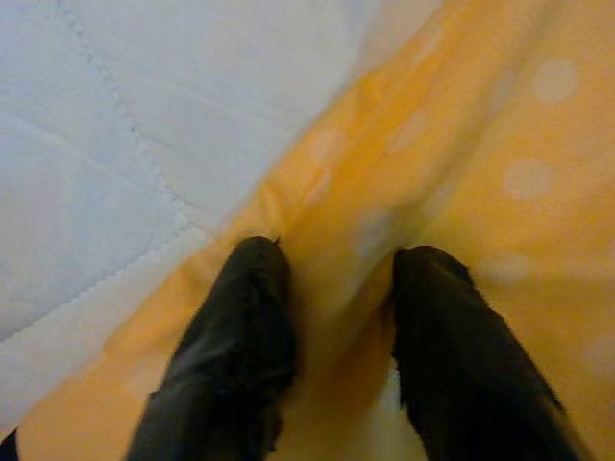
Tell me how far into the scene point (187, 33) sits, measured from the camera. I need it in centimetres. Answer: 9.8 cm.
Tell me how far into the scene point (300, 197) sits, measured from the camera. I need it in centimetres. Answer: 10.0 cm.
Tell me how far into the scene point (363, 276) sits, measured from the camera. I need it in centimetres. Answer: 8.5 cm.
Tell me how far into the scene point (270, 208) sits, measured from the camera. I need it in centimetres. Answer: 10.2 cm.
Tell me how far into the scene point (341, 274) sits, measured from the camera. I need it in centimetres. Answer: 8.5 cm.
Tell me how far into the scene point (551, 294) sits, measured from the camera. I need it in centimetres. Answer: 8.9 cm.
